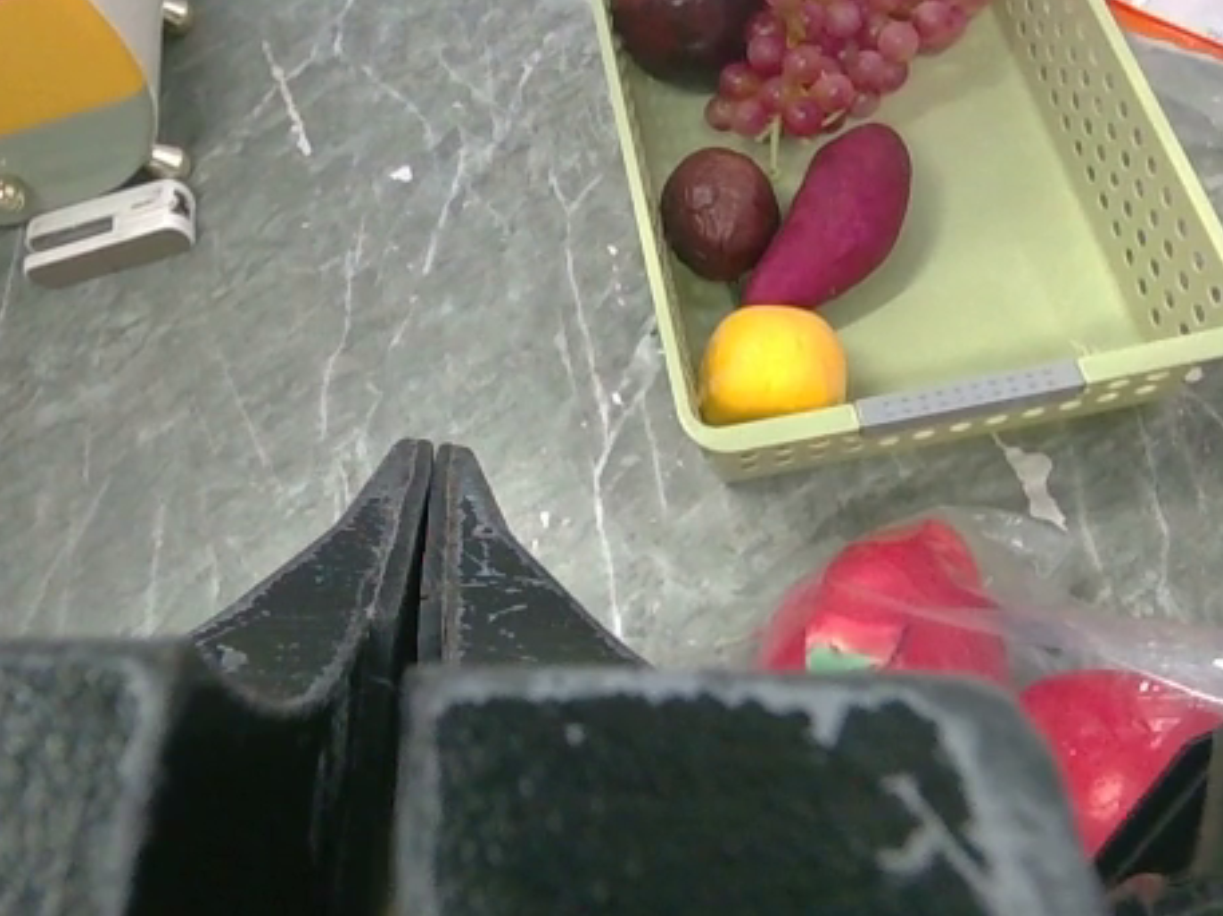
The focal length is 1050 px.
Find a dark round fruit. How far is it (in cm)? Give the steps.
Position in the image: (718, 207)
Opposite edges: (676, 169), (760, 253)
Size in pixels = sqrt((760 - 676)**2 + (253 - 169)**2) = 119 px
Physical size ~ 5.5 cm
Depth = focal length * physical size / size in pixels = 1050 * 5.5 / 119 = 48.5 cm
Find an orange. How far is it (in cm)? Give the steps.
Position in the image: (772, 360)
Opposite edges: (702, 365), (844, 365)
Size in pixels = 844 - 702 = 142 px
Physical size ~ 5.8 cm
Depth = focal length * physical size / size in pixels = 1050 * 5.8 / 142 = 42.9 cm
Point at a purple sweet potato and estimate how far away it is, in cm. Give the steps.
Position in the image: (844, 220)
Opposite edges: (793, 202), (887, 253)
Size in pixels = sqrt((887 - 793)**2 + (253 - 202)**2) = 107 px
Physical size ~ 4.8 cm
Depth = focal length * physical size / size in pixels = 1050 * 4.8 / 107 = 47.1 cm
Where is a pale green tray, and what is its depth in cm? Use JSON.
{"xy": [1063, 274], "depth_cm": 47.5}
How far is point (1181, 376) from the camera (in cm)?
39.6
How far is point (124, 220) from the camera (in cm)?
60.8
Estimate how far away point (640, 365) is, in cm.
51.3
